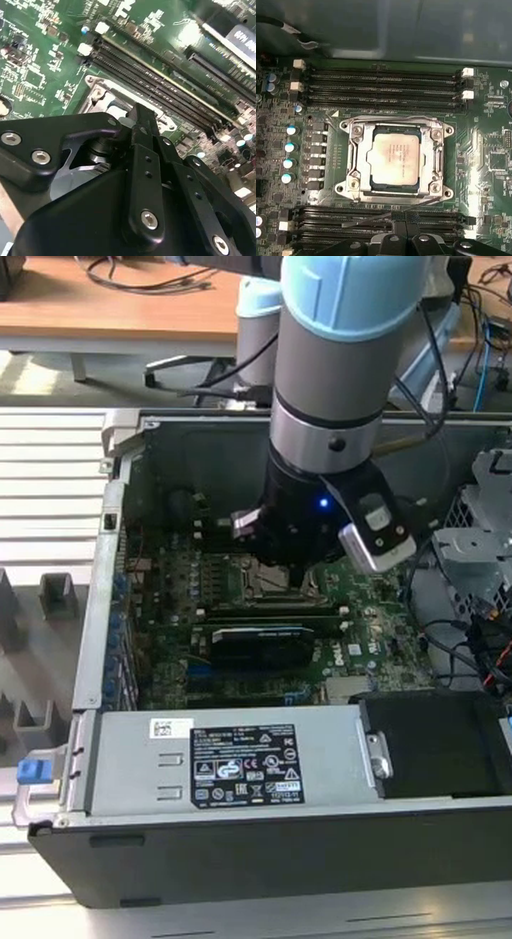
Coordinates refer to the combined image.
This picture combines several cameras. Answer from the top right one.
**Give me the depth of the green motherboard at pixel column 494, row 165. Measure in cm. Round it. Leave out the unit.**
21

**distance camera the metal-framed socket at pixel column 352, row 165
Measure in cm. Round it. Leave out the unit.**
21

**Does the gap between the lens and the spot at column 326, row 185 exceed 9 cm? (yes/no)**
Yes.

**Can you tell how far the cpu at pixel column 394, row 159 is from the camera? Measure in cm. Round it. Leave out the unit.**
21

